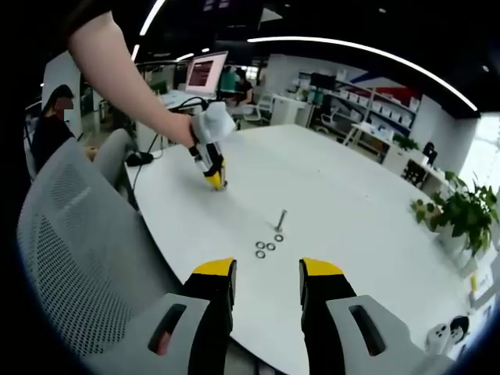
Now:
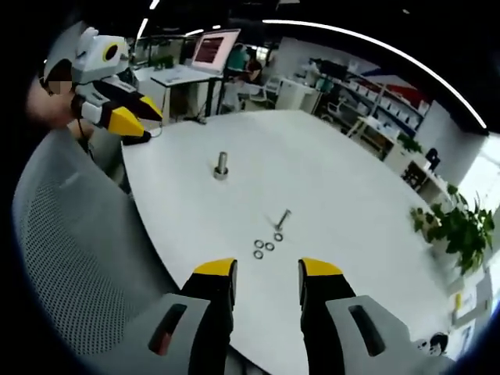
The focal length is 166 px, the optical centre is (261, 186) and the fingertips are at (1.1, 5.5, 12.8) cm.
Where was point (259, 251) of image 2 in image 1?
[261, 251]
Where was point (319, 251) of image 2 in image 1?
[320, 250]
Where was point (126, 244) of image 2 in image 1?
[135, 252]
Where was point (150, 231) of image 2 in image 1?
[157, 242]
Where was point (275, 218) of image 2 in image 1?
[274, 221]
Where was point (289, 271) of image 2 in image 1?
[290, 270]
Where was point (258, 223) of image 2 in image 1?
[258, 227]
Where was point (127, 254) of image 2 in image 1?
[137, 261]
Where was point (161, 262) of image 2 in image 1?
[168, 268]
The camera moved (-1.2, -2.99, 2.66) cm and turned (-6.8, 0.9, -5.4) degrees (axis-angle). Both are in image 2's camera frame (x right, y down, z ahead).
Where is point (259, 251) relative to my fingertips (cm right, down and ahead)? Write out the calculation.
Same point in image 1: (261, 251)
Lens distortion: small
Corrected for the turn = (261, 251) rotated by (6.8, -0.9, 5.4) degrees = (253, 229)
Shift in y = 229 − 251 = -22 px
Pixels from centre = 229 − 186 = 43 px
Depth = (focal length × move down − pixels from centre × move ahead) ÷ shift = (166 × (-2.99) − 43 × 2.66) ÷ (-22) = (-496.34 − 114.38) ÷ (-22) = -610.72 ÷ (-22) = 27.8 cm
Right of the camera ≈ -0.3 cm
Down from the camera ≈ 11.5 cm
Offset = (right, down, depth) − fingertips = (-0.3, 11.5, 27.8) − (1.1, 5.5, 12.8) = (-1.4, 6.0, 15.0) cm
If I closed now, would that point be between the fingertips? no
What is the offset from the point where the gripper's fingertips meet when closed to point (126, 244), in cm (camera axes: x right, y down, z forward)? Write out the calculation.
Same point in image 1: (135, 252)
Lens distortion: too large to triangulate
Estimated depth ≈ 20.4 cm
Right of the camera ≈ -23.8 cm
Down from the camera ≈ 10.1 cm
Offset = (right, down, depth) − fingertips = (-23.8, 10.1, 20.4) − (1.1, 5.5, 12.8) = (-24.9, 4.6, 7.6) cm
If I closed now, would that point be between the fingertips? no
